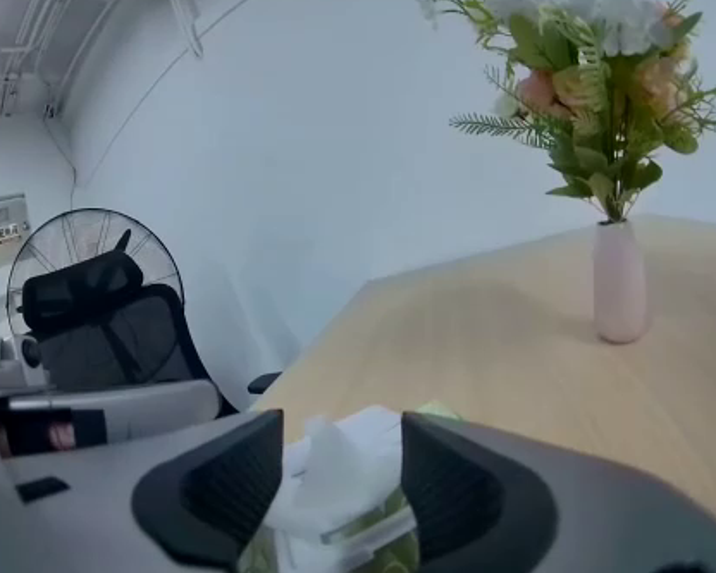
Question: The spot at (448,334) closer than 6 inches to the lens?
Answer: No.

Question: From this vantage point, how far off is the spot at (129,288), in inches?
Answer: Estimated at 24.3 inches.

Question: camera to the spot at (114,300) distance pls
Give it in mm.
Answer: Its depth is about 578 millimetres.

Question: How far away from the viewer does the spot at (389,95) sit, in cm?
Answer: About 74.1 centimetres from the camera.

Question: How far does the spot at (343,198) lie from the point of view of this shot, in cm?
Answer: 89.3 centimetres from the camera.

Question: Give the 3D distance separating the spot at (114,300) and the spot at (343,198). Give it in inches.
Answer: Just about 31.5 inches.

